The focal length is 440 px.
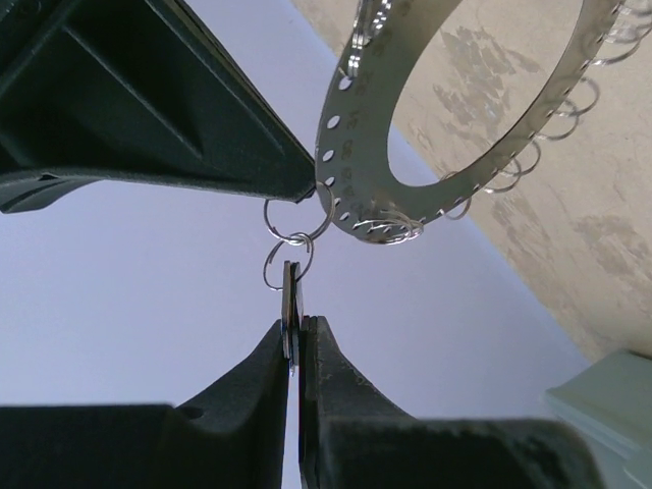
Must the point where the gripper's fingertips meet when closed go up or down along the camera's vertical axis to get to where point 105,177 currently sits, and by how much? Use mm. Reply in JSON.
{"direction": "up", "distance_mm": 46}

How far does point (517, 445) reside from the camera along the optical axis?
0.032m

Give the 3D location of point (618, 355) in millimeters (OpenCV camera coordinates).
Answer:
(352, 133, 519)

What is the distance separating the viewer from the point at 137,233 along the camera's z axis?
694 mm

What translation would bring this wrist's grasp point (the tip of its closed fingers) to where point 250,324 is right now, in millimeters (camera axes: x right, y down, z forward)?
(-113, 101, 544)

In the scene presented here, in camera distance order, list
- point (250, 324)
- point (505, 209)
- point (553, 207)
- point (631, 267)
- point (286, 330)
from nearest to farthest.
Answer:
point (286, 330) < point (631, 267) < point (553, 207) < point (505, 209) < point (250, 324)

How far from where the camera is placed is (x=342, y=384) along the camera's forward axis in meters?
0.087

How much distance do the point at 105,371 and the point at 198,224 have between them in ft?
0.880

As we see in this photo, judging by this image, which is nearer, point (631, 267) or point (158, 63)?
point (158, 63)

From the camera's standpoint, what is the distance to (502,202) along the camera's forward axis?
1.804ft

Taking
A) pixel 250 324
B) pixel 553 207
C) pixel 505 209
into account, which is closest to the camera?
pixel 553 207

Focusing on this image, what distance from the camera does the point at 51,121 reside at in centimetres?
13.4

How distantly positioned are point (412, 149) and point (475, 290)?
25.0cm

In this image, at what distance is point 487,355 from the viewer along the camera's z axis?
2.294 ft

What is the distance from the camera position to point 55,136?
0.133m

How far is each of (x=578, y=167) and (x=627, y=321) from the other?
0.217 meters

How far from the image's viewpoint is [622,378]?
1.557ft

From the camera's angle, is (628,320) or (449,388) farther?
(449,388)

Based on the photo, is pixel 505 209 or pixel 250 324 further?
pixel 250 324

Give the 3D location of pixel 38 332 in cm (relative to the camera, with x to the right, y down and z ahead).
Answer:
(-44.8, 13.7, 67.3)

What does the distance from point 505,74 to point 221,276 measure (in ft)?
1.620

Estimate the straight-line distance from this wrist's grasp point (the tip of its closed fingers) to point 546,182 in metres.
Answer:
0.383

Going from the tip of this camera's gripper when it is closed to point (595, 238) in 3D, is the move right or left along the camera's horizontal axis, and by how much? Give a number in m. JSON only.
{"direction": "right", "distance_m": 0.276}

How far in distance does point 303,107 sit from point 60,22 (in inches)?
25.21

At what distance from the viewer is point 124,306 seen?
2.241 feet

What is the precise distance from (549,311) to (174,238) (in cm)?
58.9

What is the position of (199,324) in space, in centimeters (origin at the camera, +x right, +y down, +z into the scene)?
(-20.0, 12.6, 68.7)
